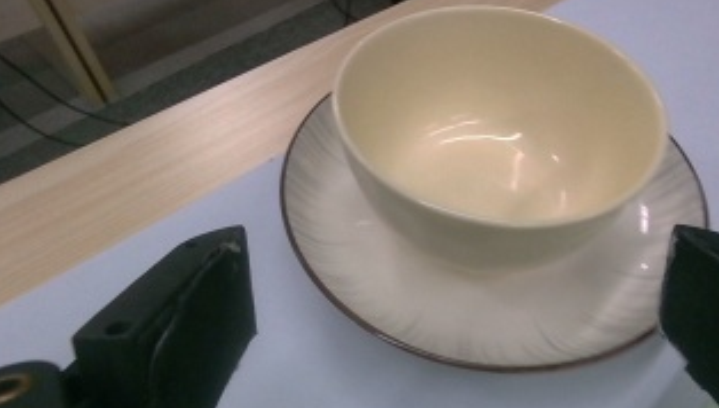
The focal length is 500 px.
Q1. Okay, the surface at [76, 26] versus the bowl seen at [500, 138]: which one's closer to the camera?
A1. Between the surface at [76, 26] and the bowl seen at [500, 138], the lens is nearest to the bowl seen at [500, 138].

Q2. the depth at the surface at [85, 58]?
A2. The estimated depth of the surface at [85, 58] from the camera is 126.9 centimetres.

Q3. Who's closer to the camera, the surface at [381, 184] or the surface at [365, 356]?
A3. In this photo, of the surface at [381, 184] and the surface at [365, 356], the one closer to the camera is the surface at [381, 184].

